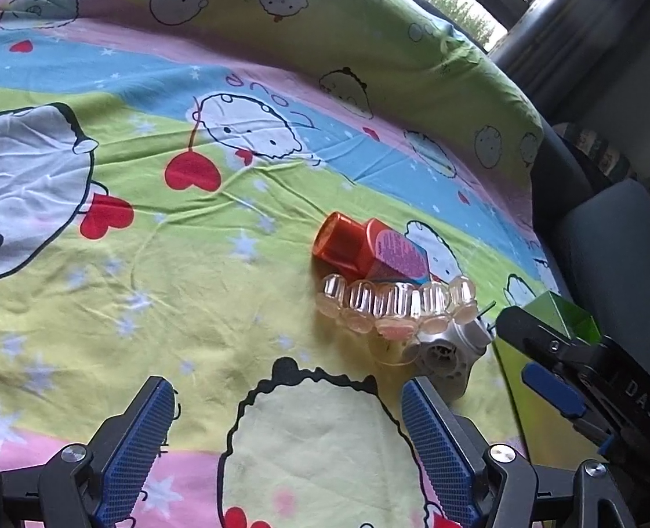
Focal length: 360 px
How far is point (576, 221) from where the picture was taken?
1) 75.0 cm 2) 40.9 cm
1)
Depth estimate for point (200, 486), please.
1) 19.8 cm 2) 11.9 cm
2)
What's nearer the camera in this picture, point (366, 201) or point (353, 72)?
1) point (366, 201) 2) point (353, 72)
1)
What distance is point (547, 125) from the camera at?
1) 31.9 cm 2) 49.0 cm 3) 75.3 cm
3)
